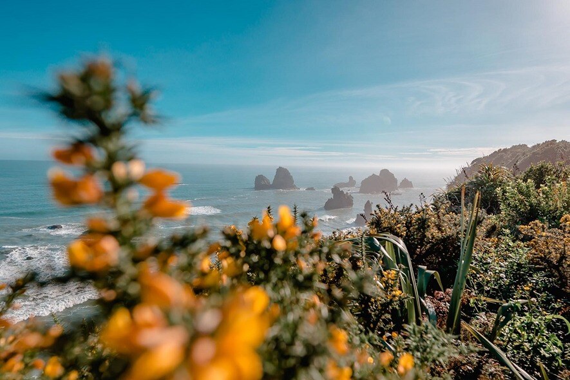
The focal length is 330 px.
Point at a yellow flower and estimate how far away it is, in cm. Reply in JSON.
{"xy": [94, 252], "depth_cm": 11.6}
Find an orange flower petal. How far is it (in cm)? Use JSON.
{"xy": [165, 207], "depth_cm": 12.0}
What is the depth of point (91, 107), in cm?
11.4
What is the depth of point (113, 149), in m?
0.116
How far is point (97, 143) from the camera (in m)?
0.116
